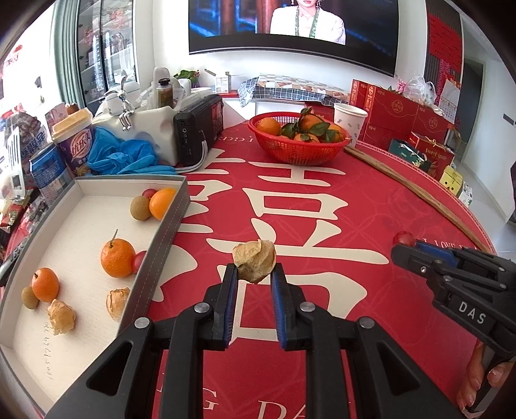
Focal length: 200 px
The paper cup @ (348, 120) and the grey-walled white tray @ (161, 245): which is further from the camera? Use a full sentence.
Comparing the paper cup @ (348, 120) with the grey-walled white tray @ (161, 245), the object at greater depth is the paper cup.

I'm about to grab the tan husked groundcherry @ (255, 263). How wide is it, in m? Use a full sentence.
A grasp on the tan husked groundcherry @ (255, 263) requires a jaw opening of about 0.025 m.

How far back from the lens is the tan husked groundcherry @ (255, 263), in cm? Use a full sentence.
Looking through the camera, the tan husked groundcherry @ (255, 263) is about 11.5 cm away.

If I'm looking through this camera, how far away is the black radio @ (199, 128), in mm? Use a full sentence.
The black radio @ (199, 128) appears at a camera distance of 254 mm.

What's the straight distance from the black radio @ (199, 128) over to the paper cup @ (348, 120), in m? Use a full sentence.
A straight line from the black radio @ (199, 128) to the paper cup @ (348, 120) would be 0.276 m long.

